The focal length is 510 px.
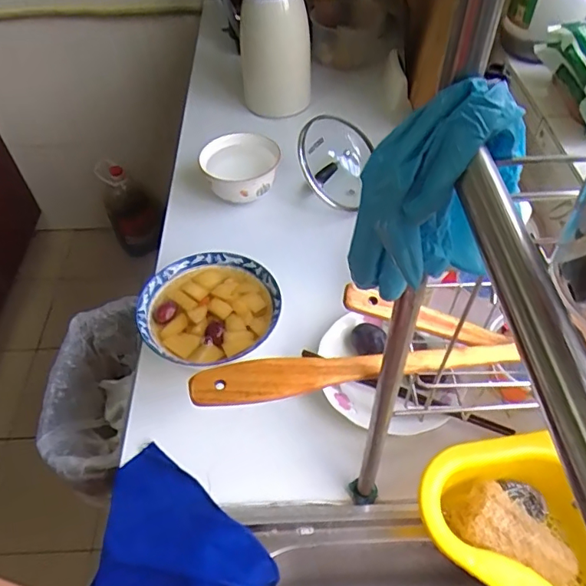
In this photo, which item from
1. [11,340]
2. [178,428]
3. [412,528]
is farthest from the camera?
[11,340]

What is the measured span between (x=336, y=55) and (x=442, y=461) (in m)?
0.829

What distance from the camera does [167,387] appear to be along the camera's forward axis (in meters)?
0.621

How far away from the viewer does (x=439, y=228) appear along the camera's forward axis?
0.218 metres

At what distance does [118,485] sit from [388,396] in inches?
13.66

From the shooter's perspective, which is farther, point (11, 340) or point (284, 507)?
point (11, 340)

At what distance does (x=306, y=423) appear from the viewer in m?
0.583

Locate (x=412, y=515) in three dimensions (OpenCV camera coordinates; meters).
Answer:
(0.122, 0.228, 0.527)

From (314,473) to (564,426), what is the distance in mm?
461

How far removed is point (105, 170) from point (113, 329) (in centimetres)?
104.6

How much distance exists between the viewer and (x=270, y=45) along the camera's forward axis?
869 mm

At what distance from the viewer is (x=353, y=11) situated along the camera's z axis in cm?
99.3

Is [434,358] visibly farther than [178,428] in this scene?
No

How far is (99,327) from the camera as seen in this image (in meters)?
0.770

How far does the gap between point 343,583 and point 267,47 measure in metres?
0.820

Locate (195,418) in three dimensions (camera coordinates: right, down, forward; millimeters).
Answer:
(-115, 147, 602)

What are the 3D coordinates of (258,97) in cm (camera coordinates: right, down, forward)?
(-6.7, -37.7, 99.3)

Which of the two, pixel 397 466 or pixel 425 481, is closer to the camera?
pixel 425 481

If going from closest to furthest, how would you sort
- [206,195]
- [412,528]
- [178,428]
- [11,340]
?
[412,528] → [178,428] → [206,195] → [11,340]

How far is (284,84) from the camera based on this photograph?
38.83 inches

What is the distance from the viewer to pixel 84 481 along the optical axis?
2.035ft

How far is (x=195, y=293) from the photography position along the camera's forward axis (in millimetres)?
701

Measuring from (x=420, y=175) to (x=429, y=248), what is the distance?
0.161ft
